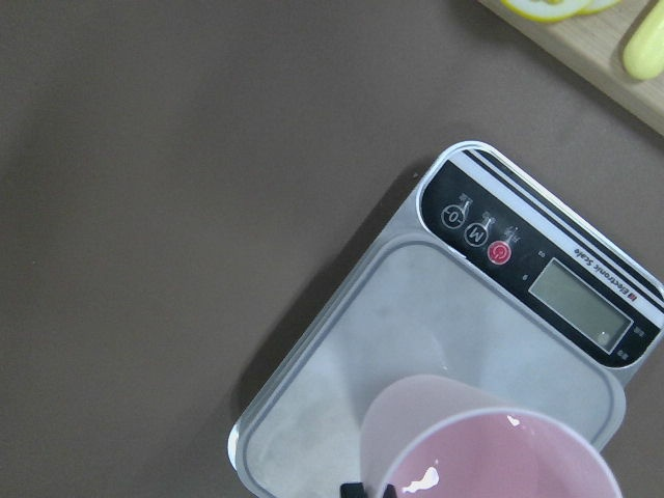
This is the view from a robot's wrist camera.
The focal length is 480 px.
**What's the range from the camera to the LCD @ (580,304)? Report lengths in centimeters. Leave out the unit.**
24.2

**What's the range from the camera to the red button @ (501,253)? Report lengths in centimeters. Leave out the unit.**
23.8

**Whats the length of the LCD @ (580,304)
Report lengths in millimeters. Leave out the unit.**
53

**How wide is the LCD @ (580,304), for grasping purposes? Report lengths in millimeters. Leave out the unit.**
20

